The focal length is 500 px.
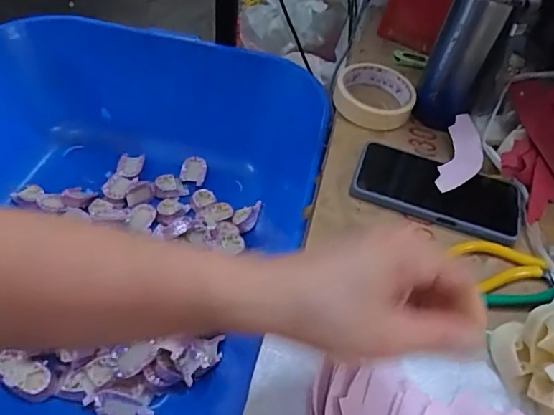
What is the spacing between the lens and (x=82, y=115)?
813 mm

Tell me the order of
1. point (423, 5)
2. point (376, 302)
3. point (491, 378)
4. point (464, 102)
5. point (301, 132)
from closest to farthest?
point (376, 302)
point (491, 378)
point (464, 102)
point (423, 5)
point (301, 132)

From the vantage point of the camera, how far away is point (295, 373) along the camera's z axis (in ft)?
1.203

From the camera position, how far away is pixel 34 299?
0.265 meters

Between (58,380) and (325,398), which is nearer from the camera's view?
(325,398)

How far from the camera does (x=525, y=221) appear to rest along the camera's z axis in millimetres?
493

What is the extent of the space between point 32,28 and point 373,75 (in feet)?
1.693

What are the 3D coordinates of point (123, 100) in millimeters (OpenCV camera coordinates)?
(-251, -174, 812)

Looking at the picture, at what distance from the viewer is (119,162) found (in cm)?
81.6

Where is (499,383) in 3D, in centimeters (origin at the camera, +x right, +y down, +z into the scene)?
(17.1, 13.5, 38.6)

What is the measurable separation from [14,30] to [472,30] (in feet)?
2.070

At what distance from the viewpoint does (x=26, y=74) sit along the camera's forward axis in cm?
76.4

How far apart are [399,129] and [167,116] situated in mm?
403

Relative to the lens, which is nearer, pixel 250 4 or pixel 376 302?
pixel 376 302

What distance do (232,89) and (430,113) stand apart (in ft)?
1.056

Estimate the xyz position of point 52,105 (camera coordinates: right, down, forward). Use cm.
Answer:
(-35.8, -16.3, 79.5)

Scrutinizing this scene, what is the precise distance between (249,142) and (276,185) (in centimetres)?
8.1

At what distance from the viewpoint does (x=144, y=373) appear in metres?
0.559

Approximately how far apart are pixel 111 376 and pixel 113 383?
0.013m

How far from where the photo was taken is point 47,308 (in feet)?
0.879

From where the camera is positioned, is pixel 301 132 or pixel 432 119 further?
pixel 301 132

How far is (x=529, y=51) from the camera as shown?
57.5 cm

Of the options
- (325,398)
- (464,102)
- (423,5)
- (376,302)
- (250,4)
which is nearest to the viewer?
(376,302)
